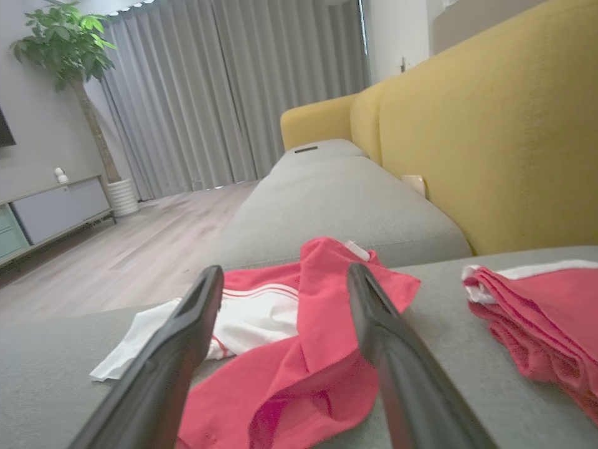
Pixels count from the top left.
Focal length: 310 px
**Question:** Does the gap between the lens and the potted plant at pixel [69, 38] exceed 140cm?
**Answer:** yes

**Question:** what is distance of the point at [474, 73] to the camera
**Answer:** 57.5cm

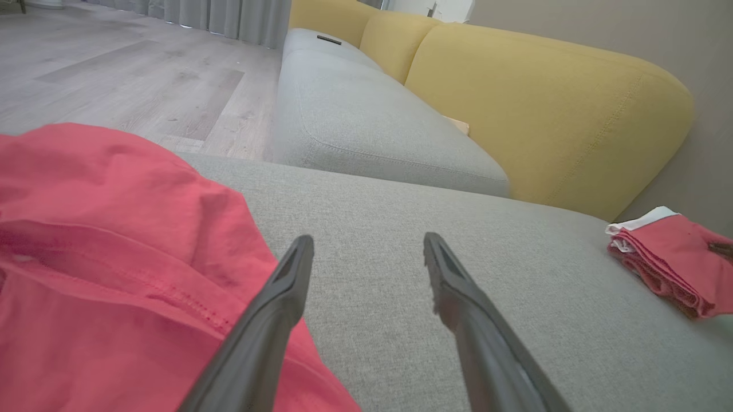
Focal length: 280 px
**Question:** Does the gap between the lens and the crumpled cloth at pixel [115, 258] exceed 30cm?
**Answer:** no

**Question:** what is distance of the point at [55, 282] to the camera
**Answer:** 10.3cm

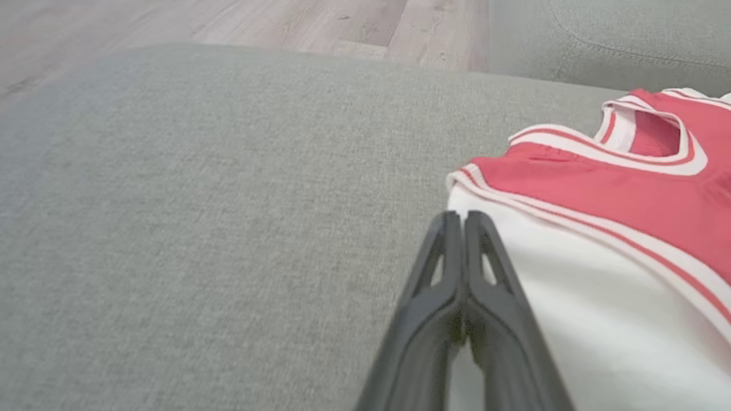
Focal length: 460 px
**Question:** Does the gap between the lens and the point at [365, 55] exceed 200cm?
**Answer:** no

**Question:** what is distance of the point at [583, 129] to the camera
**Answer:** 27.3cm

